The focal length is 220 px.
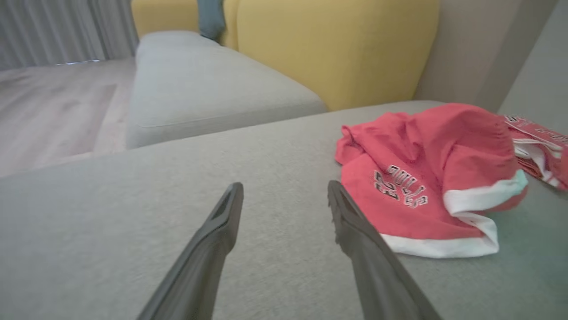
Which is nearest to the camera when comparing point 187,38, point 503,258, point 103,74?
point 503,258

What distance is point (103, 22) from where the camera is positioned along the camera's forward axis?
252.9 cm

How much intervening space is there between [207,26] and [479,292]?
198.1cm

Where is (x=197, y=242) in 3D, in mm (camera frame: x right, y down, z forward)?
(-28, 24, 70)

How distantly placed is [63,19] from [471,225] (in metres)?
3.885

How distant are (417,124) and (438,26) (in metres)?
0.650

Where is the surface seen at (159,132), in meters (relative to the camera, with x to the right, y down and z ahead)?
(-0.286, -0.086, 0.493)

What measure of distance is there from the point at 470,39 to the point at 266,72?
642 millimetres

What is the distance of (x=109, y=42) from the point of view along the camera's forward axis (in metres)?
2.659

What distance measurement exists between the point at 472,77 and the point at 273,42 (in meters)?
0.767

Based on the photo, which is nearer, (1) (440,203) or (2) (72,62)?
(1) (440,203)

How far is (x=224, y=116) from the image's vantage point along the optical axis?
0.547m

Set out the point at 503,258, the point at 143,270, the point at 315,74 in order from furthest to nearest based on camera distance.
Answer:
the point at 315,74 > the point at 503,258 > the point at 143,270

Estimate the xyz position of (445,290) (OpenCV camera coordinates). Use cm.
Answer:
(13.5, 10.1, 17.5)

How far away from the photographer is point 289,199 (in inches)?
9.49

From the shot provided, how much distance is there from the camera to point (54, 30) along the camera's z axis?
2332 mm

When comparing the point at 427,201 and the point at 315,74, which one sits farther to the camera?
the point at 315,74

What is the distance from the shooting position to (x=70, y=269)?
0.173 metres

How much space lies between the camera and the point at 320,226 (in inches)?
8.47

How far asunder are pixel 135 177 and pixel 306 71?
69.5 centimetres

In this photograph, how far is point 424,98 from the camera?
74.4cm

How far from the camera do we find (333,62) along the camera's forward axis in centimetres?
66.5
